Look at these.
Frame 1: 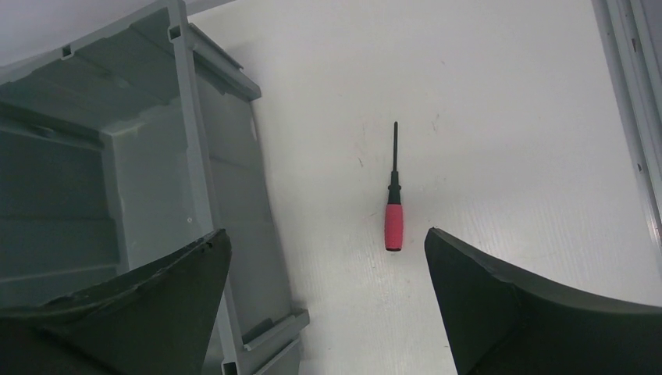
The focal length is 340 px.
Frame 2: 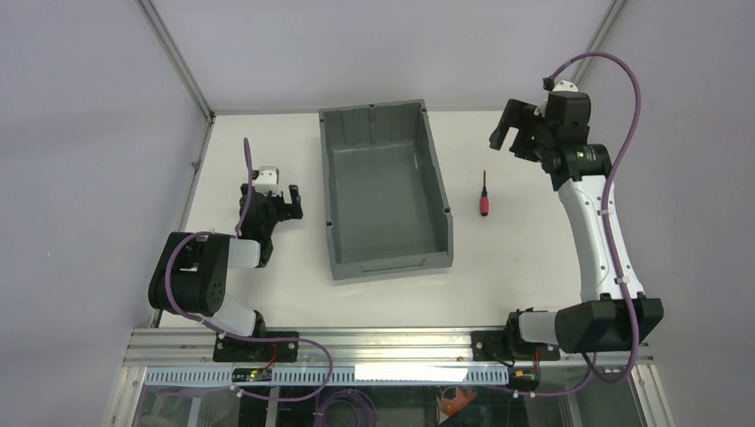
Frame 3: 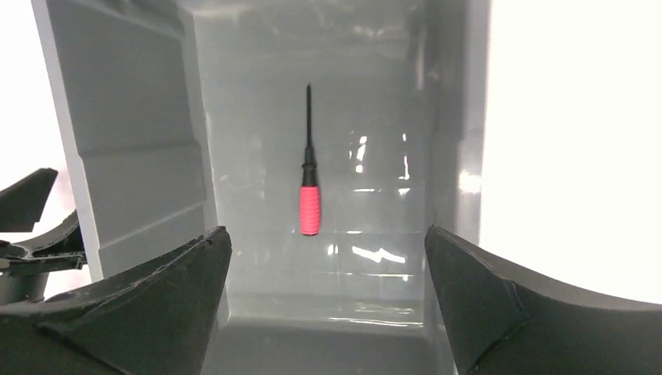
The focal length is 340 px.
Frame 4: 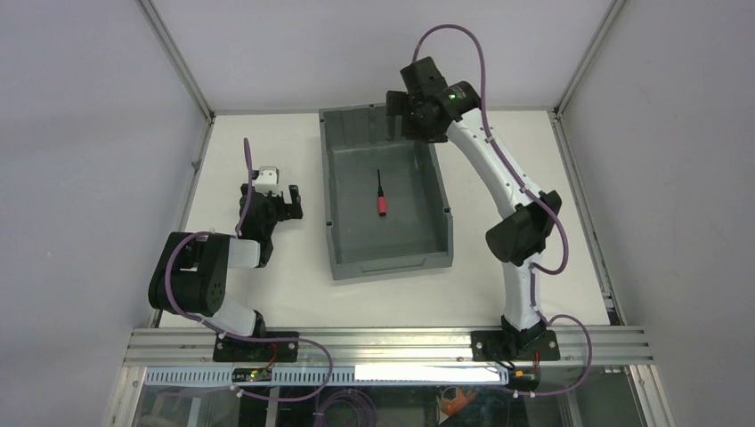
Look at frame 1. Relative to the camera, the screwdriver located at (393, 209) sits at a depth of 15.9 inches.
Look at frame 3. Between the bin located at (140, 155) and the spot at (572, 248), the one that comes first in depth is the bin located at (140, 155).
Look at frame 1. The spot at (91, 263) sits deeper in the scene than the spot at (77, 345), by 16.0 inches.
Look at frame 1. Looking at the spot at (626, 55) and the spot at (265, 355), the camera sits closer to the spot at (265, 355).
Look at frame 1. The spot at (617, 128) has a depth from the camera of 14.2 inches.
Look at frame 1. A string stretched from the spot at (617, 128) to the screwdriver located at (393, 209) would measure 10.0 inches.
